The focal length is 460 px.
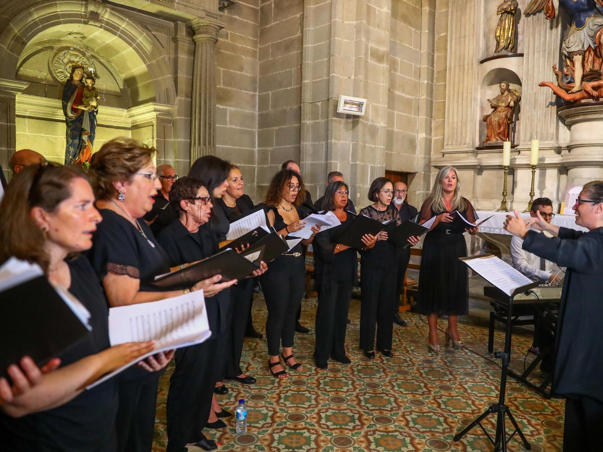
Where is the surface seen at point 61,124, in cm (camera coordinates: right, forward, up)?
(-370, 726, 157)

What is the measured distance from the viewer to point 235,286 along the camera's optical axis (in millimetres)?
3294

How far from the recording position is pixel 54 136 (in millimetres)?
7217

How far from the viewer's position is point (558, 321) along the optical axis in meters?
2.38

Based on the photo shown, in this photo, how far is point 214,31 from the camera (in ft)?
23.6

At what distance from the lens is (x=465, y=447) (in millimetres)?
2719

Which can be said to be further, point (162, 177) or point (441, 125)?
point (441, 125)

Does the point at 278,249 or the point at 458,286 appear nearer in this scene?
the point at 278,249

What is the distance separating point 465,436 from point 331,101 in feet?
17.4

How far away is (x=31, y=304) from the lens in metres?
1.10

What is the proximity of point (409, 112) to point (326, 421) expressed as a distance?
686 centimetres

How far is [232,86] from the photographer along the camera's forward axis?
7889mm

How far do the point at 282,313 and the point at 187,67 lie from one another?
506 cm

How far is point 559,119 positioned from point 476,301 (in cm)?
346

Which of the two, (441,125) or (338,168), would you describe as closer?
(338,168)

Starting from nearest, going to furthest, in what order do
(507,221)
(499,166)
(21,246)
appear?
1. (21,246)
2. (507,221)
3. (499,166)

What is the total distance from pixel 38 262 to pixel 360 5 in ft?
22.9

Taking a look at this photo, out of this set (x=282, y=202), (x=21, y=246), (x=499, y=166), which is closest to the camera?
(x=21, y=246)

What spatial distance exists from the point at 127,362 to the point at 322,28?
6864 mm

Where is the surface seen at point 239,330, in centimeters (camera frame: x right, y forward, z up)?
(-47, 354, -80)

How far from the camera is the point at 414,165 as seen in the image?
8.85m

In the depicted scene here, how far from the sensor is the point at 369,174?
7465mm

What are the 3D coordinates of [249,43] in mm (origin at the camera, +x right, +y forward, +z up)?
(-901, 8111, 3203)
